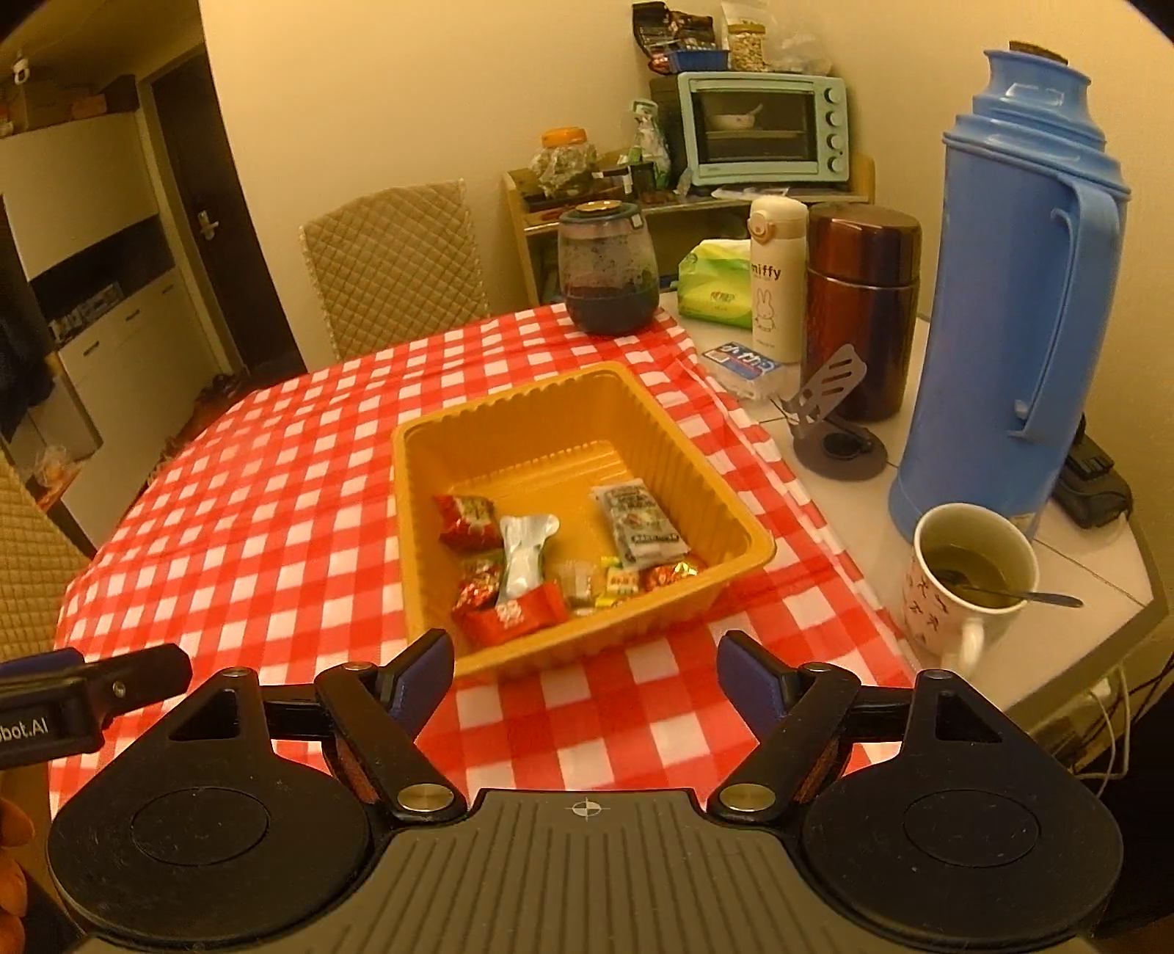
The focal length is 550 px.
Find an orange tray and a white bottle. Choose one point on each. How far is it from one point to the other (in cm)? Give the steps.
Orange tray: at (532, 448), depth ≈ 49.2 cm
White bottle: at (776, 223), depth ≈ 47.1 cm
Difference across the image ≈ 33.1 cm
Depth difference = 49.2 - 47.1 = 2.1 cm
Straight-line distance = √(difference across the image² + depth difference²) = √(33.1² + 2.1²) = 33.2 cm
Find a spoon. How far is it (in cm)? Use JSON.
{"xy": [1029, 594], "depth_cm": 23.0}
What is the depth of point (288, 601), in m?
0.409
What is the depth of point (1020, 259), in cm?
19.5
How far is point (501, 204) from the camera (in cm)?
132.2
